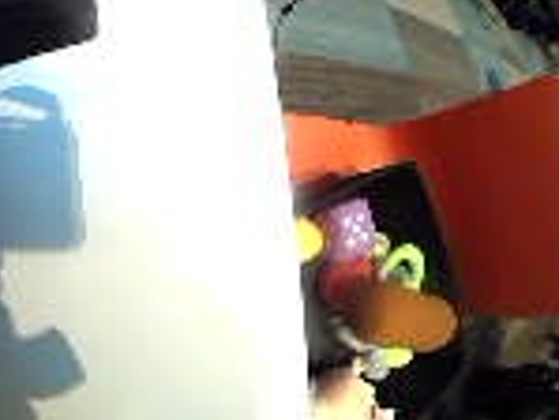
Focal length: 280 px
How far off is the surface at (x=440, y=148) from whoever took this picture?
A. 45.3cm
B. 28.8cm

A

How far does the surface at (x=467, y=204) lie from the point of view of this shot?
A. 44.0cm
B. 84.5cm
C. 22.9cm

A

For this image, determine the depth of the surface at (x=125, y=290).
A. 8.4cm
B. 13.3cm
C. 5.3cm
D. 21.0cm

A

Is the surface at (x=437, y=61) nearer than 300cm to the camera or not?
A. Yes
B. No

A

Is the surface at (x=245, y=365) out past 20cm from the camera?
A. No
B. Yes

A

